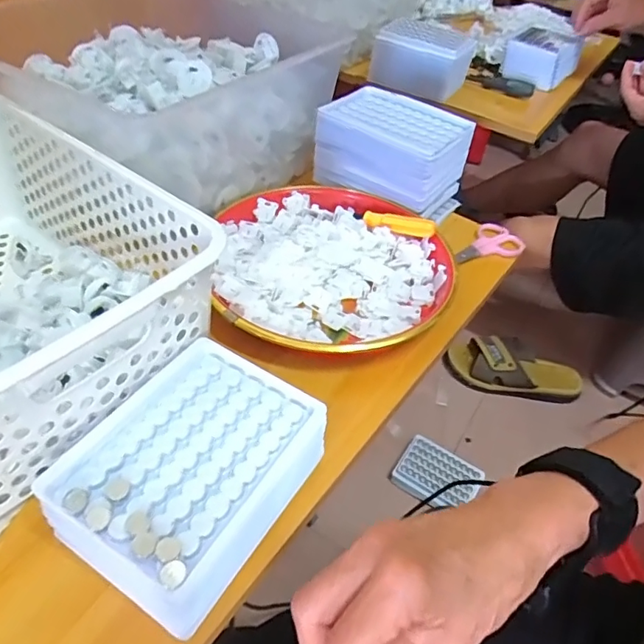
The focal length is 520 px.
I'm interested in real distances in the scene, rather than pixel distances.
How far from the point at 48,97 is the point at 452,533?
41.3cm

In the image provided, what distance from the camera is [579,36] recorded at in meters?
0.86

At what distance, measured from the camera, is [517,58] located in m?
0.85

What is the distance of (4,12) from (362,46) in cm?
47.6

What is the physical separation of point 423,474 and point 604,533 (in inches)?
24.48

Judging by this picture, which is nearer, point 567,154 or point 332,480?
point 332,480

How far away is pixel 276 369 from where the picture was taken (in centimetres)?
39.6

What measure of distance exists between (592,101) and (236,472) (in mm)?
2355

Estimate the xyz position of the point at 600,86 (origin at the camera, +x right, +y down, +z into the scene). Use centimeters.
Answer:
(112.4, -94.9, 210.8)

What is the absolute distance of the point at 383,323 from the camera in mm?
423

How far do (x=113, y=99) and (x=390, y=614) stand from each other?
17.32 inches

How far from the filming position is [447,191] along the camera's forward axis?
562 mm

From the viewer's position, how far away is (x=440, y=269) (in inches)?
18.21

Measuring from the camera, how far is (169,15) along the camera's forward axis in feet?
2.05

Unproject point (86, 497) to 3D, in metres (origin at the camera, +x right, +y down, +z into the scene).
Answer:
(-0.118, 0.088, 0.264)

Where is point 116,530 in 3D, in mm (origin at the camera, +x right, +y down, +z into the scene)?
(-99, 101, 254)

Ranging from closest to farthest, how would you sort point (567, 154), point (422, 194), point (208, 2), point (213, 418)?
point (213, 418) < point (422, 194) < point (208, 2) < point (567, 154)

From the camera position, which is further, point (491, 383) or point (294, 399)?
point (491, 383)

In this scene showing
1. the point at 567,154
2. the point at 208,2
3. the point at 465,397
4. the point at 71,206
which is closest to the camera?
the point at 71,206

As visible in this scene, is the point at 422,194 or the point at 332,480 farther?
the point at 422,194

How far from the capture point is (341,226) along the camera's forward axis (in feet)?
1.57

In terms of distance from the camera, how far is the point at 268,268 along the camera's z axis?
438mm

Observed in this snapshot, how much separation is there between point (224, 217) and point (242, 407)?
23.1cm
